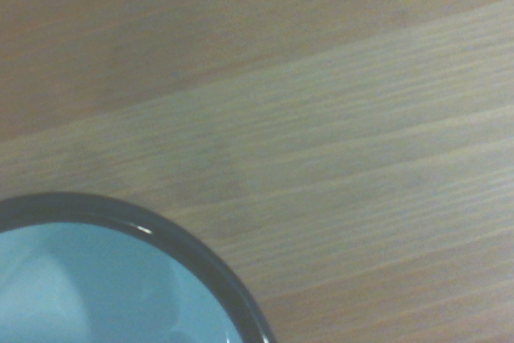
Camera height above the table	22.3 cm.
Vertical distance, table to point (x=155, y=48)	0.0 cm.
